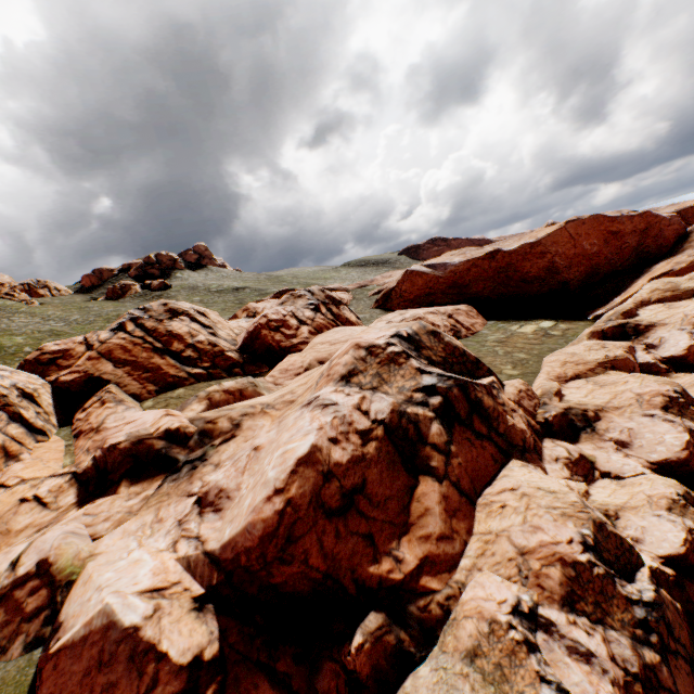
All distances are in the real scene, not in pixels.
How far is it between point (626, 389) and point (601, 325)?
10610mm

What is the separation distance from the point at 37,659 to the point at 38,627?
92cm

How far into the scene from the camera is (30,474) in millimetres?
18469

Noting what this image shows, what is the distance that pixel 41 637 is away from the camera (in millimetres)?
10648

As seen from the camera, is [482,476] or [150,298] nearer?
[482,476]

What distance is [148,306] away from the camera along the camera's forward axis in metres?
34.9

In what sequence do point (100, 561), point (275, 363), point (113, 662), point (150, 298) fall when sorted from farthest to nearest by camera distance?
point (150, 298) → point (275, 363) → point (100, 561) → point (113, 662)

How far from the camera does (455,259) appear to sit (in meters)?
46.0

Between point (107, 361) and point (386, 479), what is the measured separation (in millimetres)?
26752

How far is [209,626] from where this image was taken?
9141mm

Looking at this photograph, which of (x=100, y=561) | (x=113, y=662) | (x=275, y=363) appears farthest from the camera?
(x=275, y=363)

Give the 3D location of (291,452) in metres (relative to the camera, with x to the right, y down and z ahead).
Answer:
(-1.70, 3.21, 10.55)

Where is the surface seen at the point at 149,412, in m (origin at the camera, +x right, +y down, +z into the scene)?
(-12.42, 4.12, 21.78)

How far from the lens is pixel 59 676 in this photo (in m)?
8.56

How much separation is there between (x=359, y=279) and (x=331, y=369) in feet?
199

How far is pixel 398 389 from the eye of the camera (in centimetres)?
1402

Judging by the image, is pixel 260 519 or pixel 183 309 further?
pixel 183 309

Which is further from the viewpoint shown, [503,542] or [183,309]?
[183,309]

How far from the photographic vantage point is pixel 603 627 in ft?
25.2

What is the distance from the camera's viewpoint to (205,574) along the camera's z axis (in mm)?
10484

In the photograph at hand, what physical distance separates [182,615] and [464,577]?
7646 millimetres

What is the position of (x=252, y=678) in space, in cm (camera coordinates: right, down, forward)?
(-231, 807, 845)

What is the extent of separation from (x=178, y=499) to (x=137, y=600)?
16.9 feet
